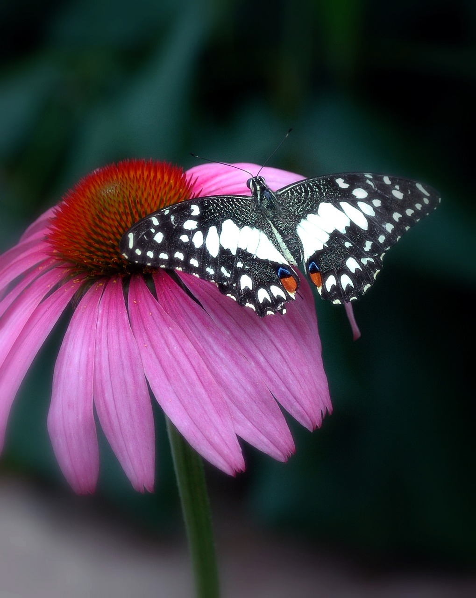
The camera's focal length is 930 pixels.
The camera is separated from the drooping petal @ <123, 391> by 20.2 centimetres.
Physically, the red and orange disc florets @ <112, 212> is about 3.8 centimetres in length.
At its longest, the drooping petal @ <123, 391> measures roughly 4.5 centimetres.
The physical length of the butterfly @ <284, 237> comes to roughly 7.8 centimetres.
